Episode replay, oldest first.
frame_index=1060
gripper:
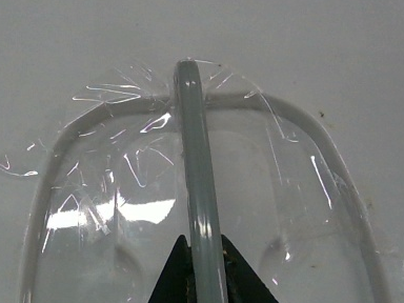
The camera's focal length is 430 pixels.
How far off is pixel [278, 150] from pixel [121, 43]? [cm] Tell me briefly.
~7.0 cm
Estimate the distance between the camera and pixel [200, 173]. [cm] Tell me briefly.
8.9 cm from the camera.
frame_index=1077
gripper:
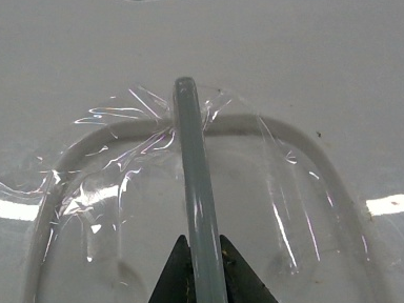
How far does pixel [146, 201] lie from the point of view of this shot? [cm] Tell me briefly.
About 13.3 cm.
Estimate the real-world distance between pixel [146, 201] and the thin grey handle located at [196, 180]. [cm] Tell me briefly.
Estimated: 4.7 cm.
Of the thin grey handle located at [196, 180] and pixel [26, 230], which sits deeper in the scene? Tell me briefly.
Probably pixel [26, 230].
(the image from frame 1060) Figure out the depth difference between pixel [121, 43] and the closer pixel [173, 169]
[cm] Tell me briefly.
Roughly 2.3 cm farther from the camera.
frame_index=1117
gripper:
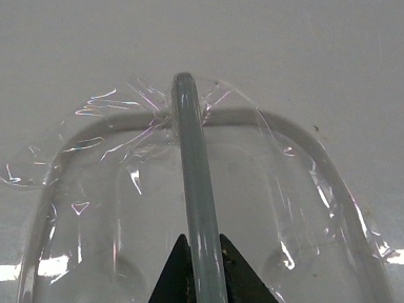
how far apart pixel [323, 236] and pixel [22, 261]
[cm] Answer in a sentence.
They're about 8.7 cm apart.
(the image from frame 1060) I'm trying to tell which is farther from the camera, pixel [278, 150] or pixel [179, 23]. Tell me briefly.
Pixel [179, 23], I'd say.
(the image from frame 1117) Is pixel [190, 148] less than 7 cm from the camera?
no
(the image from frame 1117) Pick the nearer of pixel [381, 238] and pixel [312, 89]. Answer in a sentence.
It looks like pixel [381, 238] is nearer.
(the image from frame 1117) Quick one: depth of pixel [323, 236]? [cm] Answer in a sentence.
Its depth is about 12.9 cm.
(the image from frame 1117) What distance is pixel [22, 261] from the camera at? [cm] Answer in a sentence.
The camera is 11.1 cm from pixel [22, 261].
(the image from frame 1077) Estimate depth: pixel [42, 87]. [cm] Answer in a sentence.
I'd estimate 15.9 cm.
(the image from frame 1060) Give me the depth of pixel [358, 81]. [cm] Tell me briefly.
15.3 cm.
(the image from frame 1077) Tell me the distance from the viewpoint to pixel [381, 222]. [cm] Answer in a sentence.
Pixel [381, 222] sits about 12.9 cm away.
